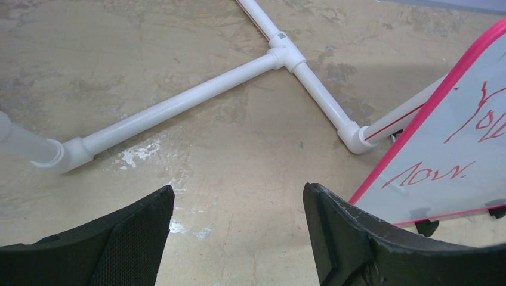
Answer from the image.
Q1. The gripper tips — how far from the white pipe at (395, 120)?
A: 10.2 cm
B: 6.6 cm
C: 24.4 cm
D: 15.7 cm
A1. C

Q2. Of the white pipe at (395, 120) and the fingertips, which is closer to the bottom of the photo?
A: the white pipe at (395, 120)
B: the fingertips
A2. B

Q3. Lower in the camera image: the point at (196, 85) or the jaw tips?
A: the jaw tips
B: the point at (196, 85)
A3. A

